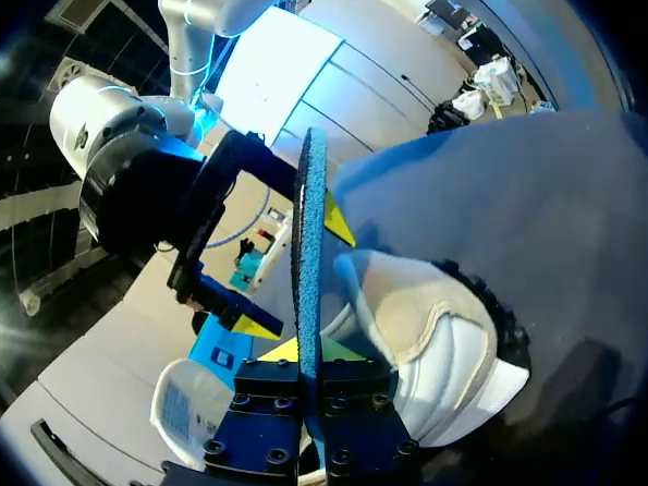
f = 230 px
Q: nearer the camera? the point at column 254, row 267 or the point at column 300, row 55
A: I'd say the point at column 300, row 55.
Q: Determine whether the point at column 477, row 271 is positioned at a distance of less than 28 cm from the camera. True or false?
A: True
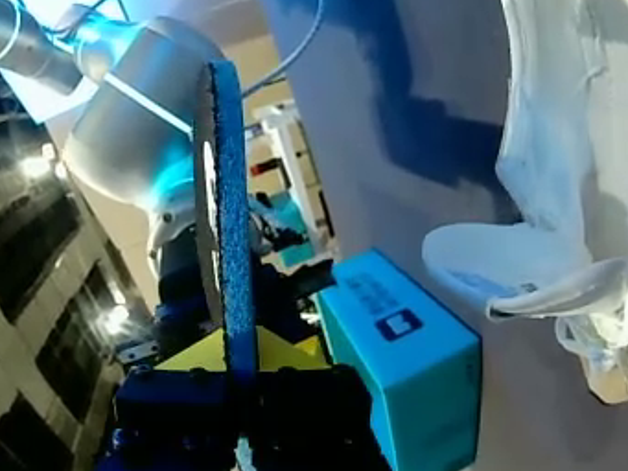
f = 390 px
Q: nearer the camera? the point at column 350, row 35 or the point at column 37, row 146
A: I'd say the point at column 350, row 35.
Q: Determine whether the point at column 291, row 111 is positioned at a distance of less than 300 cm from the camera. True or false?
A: True
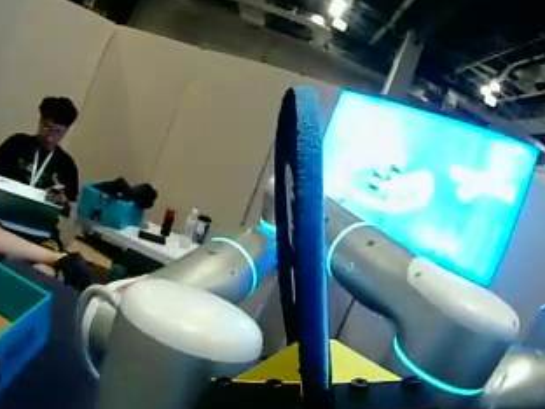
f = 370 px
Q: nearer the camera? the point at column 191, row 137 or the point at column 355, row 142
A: I'd say the point at column 355, row 142.
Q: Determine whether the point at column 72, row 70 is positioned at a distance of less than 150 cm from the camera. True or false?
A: False
